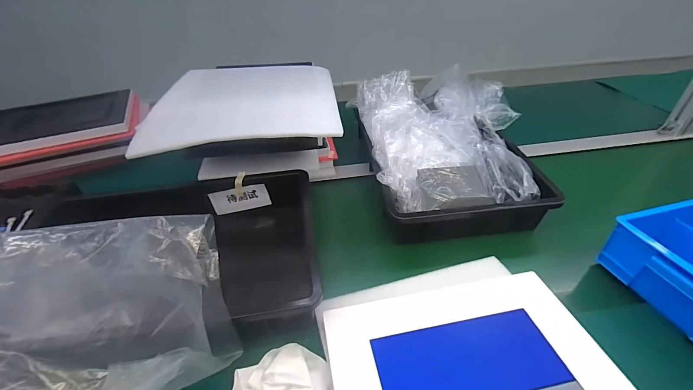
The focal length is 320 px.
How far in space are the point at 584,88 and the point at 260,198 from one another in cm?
114.0

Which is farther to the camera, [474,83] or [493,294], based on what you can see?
[474,83]

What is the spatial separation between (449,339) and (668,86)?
1.048 m

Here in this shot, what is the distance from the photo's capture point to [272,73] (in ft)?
2.379

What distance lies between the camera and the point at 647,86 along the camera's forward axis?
942 millimetres

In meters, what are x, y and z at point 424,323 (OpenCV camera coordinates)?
(0.098, 0.161, 0.401)

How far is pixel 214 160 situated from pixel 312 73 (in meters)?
0.289

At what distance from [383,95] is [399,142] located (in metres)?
0.227

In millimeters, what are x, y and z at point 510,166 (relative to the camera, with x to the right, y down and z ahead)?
(286, -50, 558)

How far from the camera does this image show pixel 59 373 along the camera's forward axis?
339mm

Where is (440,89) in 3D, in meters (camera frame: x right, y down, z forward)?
(0.222, -0.249, 0.756)

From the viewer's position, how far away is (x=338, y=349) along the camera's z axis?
370 millimetres

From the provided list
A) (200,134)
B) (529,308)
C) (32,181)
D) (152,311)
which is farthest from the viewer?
(32,181)

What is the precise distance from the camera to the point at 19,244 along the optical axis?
12.90 inches

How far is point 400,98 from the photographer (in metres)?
0.749

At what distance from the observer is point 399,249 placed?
0.568 meters

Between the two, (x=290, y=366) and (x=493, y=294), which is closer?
(x=290, y=366)

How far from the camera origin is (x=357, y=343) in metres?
0.378

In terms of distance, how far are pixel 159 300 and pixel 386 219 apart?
364mm

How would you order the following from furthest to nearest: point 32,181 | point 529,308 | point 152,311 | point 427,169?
point 32,181 > point 427,169 > point 529,308 > point 152,311

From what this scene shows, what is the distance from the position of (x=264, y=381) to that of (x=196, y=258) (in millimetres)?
158

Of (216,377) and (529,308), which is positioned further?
(529,308)

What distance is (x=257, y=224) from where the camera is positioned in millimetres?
624
